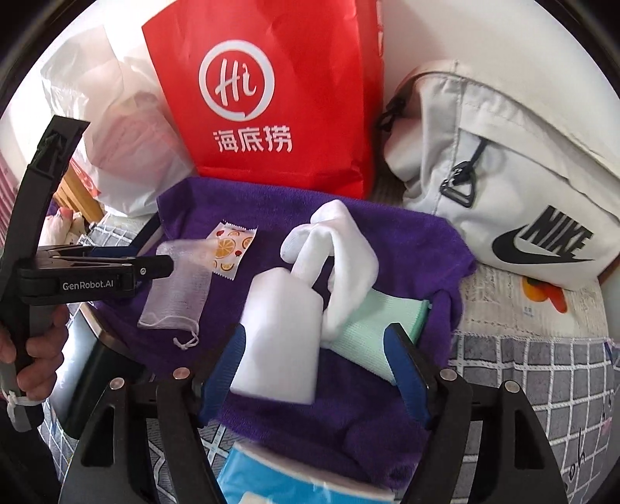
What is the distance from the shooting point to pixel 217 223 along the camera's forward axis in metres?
0.263

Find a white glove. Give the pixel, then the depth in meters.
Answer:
(341, 256), 0.156 meters

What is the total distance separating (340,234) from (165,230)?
0.757 ft

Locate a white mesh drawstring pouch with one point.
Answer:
(178, 295)

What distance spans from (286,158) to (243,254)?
0.341 ft

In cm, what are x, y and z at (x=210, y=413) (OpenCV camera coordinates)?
(-3.6, 5.2, 6.5)

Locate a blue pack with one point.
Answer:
[291,481]

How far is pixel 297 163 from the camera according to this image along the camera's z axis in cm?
21.8

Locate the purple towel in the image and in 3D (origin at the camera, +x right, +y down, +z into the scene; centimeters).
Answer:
(403, 240), at (8.1, -2.1, 20.7)

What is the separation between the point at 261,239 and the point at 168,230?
13.3 centimetres

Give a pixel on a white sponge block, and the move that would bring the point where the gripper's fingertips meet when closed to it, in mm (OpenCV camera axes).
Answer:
(283, 341), offset (-20, 11, 10)

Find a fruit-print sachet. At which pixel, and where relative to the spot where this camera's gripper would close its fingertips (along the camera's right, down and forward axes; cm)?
(233, 248), offset (-8.5, -5.2, 10.5)

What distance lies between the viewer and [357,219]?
22.1cm

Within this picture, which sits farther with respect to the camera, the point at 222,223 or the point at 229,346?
the point at 222,223

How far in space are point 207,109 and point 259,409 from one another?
10.93 inches

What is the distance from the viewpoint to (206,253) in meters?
0.235

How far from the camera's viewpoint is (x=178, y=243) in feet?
0.786

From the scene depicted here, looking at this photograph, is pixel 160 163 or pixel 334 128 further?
pixel 160 163

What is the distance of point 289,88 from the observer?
0.156 m

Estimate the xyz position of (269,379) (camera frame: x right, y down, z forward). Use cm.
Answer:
(-2.7, 6.8, 12.7)

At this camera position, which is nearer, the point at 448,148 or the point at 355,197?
the point at 448,148

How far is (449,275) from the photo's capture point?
161 millimetres

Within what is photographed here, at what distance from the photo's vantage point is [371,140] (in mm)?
202
